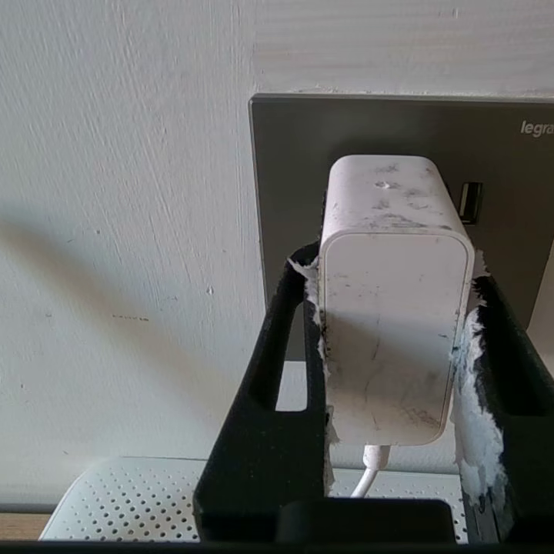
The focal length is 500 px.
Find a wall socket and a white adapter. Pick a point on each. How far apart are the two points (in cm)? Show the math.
Wall socket: at (498, 143), depth ≈ 13.8 cm
White adapter: at (395, 248), depth ≈ 9.6 cm
Difference in the image plane ≈ 4.6 cm
Depth difference = 13.8 - 9.6 = 4.2 cm
Total distance = √(difference in the image plane² + depth difference²) = √(4.6² + 4.2²) = 6.2 cm
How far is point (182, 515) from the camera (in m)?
0.206
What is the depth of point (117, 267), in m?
0.173
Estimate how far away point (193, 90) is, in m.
0.143
